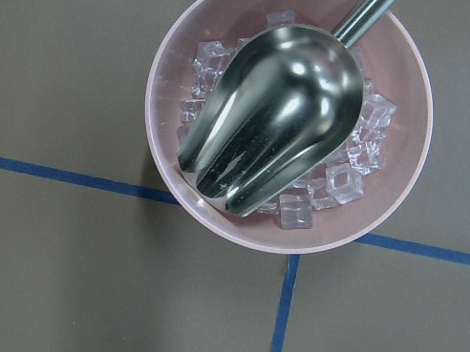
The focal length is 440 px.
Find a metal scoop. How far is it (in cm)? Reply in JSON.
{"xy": [285, 105], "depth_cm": 31.9}
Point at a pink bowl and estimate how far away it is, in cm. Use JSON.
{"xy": [229, 13], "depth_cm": 34.3}
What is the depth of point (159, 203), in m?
0.397
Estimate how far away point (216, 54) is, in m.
0.359
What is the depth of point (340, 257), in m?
0.394
